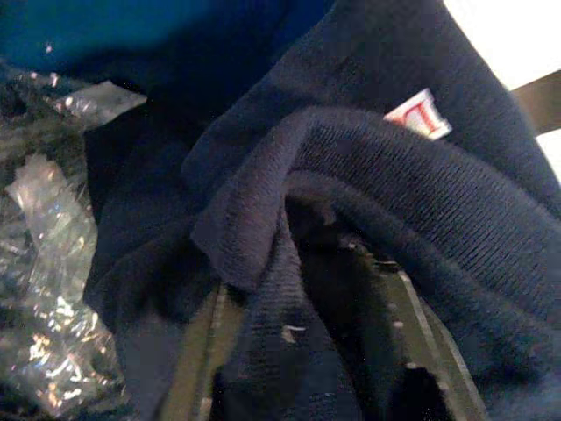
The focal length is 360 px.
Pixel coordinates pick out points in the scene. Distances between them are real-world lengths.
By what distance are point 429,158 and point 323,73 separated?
3.8 centimetres

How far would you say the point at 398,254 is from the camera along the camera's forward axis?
0.284ft

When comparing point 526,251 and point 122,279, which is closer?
point 526,251

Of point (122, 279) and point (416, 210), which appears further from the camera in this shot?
point (122, 279)

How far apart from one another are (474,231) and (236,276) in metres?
0.055

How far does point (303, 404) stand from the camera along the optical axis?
7.2 centimetres

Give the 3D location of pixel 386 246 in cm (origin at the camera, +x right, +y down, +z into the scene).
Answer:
(2.5, 0.9, 8.8)

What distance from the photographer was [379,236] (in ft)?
0.288

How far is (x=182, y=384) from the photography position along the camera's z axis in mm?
62

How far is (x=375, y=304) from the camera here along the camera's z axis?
7.8cm

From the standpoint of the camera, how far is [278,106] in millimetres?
108

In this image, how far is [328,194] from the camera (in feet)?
0.291

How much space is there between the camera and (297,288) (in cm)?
7.7

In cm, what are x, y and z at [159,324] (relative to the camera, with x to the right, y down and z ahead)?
(-3.7, 3.5, 10.8)

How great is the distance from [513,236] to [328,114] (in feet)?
0.171

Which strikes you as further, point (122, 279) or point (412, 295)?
point (122, 279)

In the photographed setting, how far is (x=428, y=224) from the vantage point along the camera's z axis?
0.083 meters

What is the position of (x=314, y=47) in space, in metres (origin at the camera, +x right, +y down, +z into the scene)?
(0.009, -0.046, 0.102)

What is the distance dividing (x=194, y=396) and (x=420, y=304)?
47 mm
